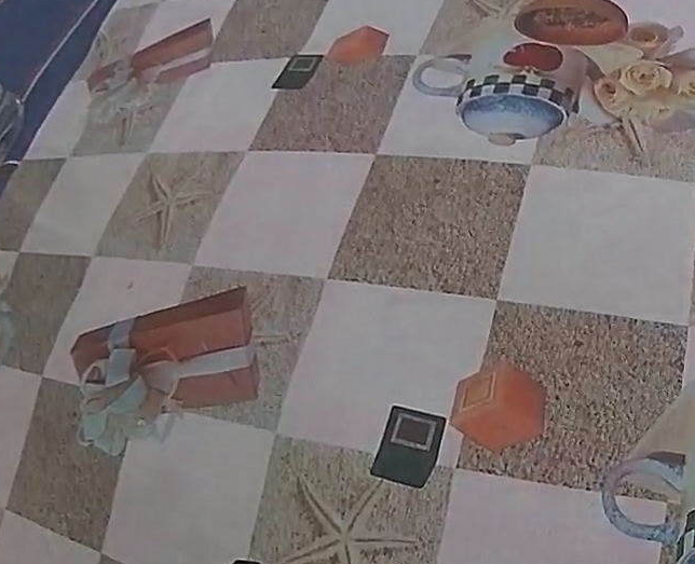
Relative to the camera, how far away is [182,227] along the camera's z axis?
296 mm

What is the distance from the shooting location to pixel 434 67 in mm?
294

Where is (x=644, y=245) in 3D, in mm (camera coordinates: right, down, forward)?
(103, -15, 217)

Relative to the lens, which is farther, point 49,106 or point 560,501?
point 49,106

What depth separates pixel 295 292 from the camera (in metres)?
0.256

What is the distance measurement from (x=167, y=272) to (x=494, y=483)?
0.169 m

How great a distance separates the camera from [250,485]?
0.223 meters

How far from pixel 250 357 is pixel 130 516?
0.077m

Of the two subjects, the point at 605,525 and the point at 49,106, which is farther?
the point at 49,106

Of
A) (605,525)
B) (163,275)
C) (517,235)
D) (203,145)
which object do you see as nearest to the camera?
(605,525)

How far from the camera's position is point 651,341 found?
7.81 inches

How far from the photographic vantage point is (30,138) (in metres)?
0.393

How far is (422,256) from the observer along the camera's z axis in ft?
0.801

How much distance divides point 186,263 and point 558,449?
0.174 metres

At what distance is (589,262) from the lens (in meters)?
0.221

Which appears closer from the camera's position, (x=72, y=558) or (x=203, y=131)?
(x=72, y=558)

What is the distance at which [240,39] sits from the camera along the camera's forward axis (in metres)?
0.356

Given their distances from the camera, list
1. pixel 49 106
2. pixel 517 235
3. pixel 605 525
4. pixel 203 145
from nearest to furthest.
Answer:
pixel 605 525 < pixel 517 235 < pixel 203 145 < pixel 49 106

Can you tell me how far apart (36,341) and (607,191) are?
0.264 metres

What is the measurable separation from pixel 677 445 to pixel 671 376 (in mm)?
24

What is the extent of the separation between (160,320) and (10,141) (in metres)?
0.228

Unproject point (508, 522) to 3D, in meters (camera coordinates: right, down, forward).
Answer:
(0.047, 0.072, 0.185)

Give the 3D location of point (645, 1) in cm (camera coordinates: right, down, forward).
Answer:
(13.3, -14.1, 27.8)
